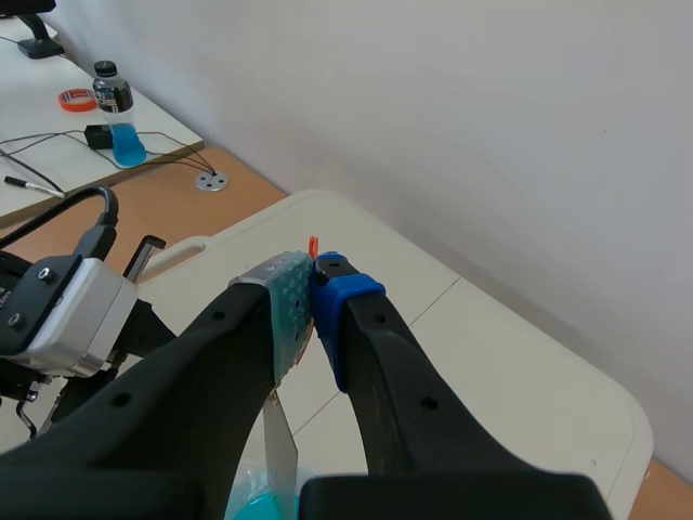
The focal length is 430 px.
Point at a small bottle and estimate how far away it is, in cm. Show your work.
Location: (114, 94)
Endpoints: (104, 61), (132, 165)
Size in pixels = sqrt((132 - 104)**2 + (165 - 61)**2) = 108 px
True size ~ 22.5 cm
Depth = focal length * true size / size in pixels = 430 * 22.5 / 108 = 89.6 cm
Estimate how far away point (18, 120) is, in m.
1.030
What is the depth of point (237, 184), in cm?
98.6
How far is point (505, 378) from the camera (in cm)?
47.5
